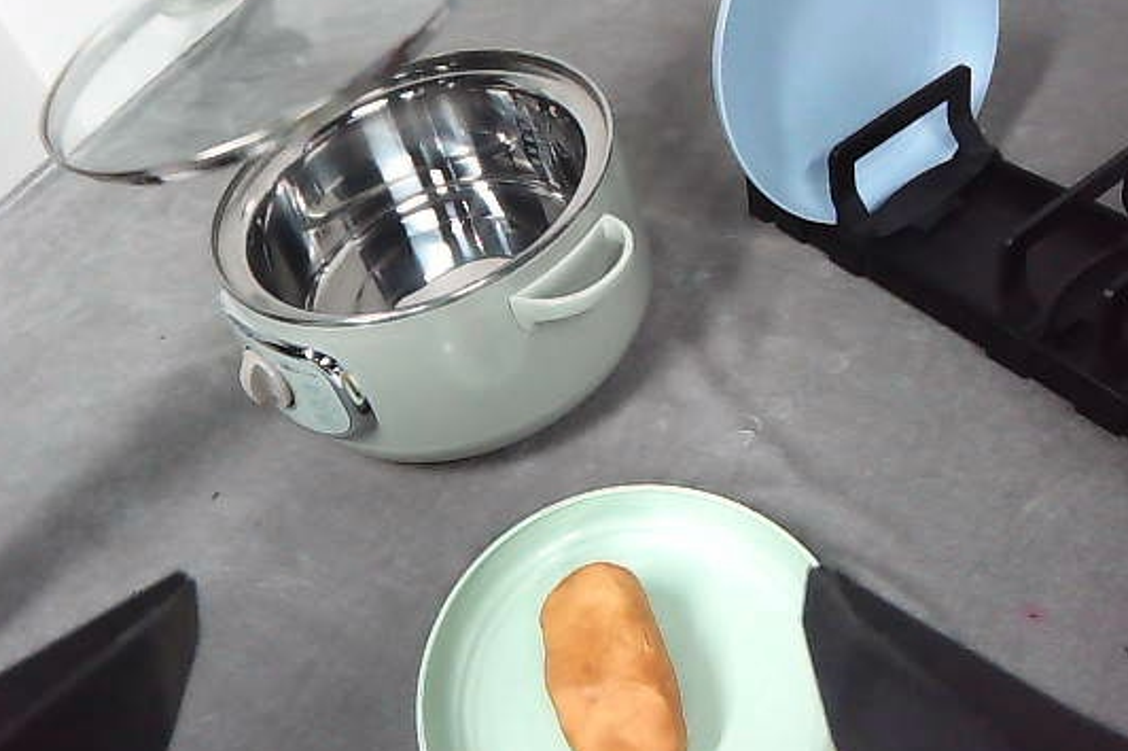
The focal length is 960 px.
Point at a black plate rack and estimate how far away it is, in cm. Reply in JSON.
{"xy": [1046, 276], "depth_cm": 52.3}
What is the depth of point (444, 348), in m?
0.478
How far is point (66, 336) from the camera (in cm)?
75.8
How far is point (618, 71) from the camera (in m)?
0.797
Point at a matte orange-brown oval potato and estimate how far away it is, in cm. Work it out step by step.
Position in the image: (607, 665)
Endpoints: (550, 696), (667, 654)
Size in pixels = √((667 - 550)² + (696 - 654)²) = 124 px
Actual size ≈ 5.3 cm
Depth = focal length · actual size / size in pixels = 960 · 5.3 / 124 = 41.0 cm
